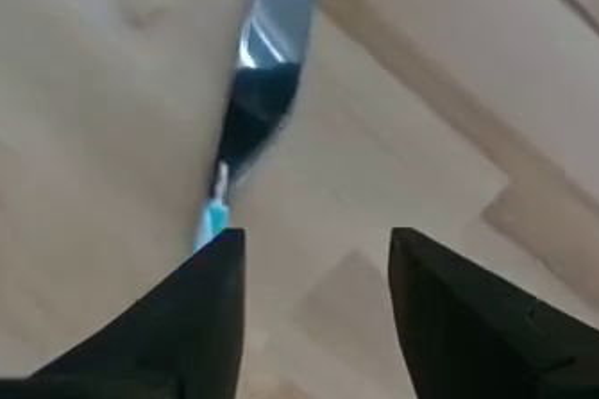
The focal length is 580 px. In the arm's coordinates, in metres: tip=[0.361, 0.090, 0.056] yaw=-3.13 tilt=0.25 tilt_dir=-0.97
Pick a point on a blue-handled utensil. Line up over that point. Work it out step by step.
Blue-handled utensil: at (265, 74)
Spot straight below the gripper: (338, 192)
Offset right in the image ≈ -0.021 m
Offset up in the image ≈ 0.033 m
Image right, in the arm's axes = (cos(yaw), sin(yaw)) = (cos(-3.13), sin(-3.13)) = (-1.000, -0.012)
Image up, in the arm's axes = (-sin(yaw), cos(yaw)) = (0.012, -1.000)
Move = offset right × image right + offset up × image up = -0.021 × (-1.000, -0.012) + 0.033 × (0.012, -1.000) = (0.021, -0.033) m
Goal = tip + move = (0.361, 0.090) + (0.021, -0.033) = (0.382, 0.057) m
Distance to move = √(0.021² + (-0.033)²) = 0.039 m
Lined up before moving (within 0.02 m)? 0.039 ≥ 0.02, so no
